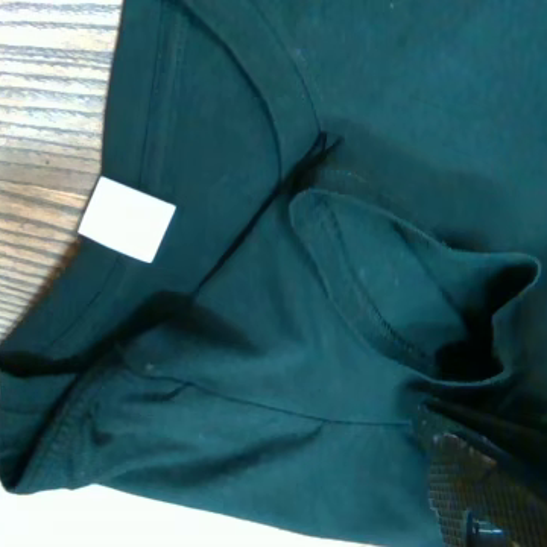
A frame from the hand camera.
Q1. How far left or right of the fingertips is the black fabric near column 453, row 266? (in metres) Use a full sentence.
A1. Compared with the fingertips, the black fabric near column 453, row 266 sits off to the side by 0.122 m right.

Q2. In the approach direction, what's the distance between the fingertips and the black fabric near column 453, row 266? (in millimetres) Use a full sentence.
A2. Along where the gripper points, the separation between its tips and the black fabric near column 453, row 266 is 144 mm.

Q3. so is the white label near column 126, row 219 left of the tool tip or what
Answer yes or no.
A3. yes

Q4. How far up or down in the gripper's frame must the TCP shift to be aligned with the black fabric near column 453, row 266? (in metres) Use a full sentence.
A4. The TCP, moving up or down in the end effector's frame to center on the black fabric near column 453, row 266, needs to go 0.029 m down.

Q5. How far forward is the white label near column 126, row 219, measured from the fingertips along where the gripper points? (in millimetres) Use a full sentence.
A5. The axial distance from the jaws to the white label near column 126, row 219 is 134 mm.

